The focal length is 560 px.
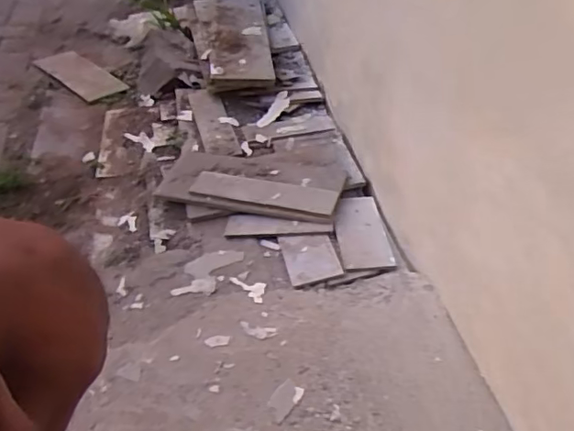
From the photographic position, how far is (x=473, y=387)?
73.7 cm

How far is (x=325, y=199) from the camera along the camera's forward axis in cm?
102.5

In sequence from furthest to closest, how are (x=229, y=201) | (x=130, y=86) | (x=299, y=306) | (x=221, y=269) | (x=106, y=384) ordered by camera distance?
(x=130, y=86), (x=229, y=201), (x=221, y=269), (x=299, y=306), (x=106, y=384)

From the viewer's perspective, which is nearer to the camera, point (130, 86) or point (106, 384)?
point (106, 384)

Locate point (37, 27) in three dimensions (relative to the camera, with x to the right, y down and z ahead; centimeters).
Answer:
(-86.3, -65.1, 191.9)

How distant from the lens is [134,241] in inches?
40.90

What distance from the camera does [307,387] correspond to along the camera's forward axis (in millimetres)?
742

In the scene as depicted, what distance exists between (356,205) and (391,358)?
35.0cm

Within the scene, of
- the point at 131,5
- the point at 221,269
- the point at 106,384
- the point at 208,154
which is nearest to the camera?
the point at 106,384

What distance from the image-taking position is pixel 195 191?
1.08 m

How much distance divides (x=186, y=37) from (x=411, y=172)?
39.47 inches

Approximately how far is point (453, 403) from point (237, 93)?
0.91 meters

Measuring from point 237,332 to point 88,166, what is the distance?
642 millimetres

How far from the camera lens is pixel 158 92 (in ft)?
4.90

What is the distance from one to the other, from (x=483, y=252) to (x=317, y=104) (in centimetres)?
74.0

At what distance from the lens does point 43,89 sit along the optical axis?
60.73 inches

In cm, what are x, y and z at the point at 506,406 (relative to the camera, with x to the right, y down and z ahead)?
(27.2, 23.7, 68.8)

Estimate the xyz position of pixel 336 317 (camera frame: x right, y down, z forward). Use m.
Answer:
(0.074, 0.155, 0.841)

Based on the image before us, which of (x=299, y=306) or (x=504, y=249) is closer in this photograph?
(x=504, y=249)

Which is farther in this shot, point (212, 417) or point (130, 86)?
point (130, 86)

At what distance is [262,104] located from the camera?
4.461 ft

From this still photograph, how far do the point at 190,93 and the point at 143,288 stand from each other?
0.63 m

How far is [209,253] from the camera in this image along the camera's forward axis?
3.253 feet
